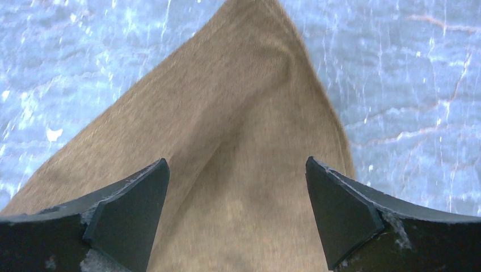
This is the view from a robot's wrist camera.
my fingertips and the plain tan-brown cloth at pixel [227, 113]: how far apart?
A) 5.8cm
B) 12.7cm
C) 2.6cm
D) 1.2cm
A)
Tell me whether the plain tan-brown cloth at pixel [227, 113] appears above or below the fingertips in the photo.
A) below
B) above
B)
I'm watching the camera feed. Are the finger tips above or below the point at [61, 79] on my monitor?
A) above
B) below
B)
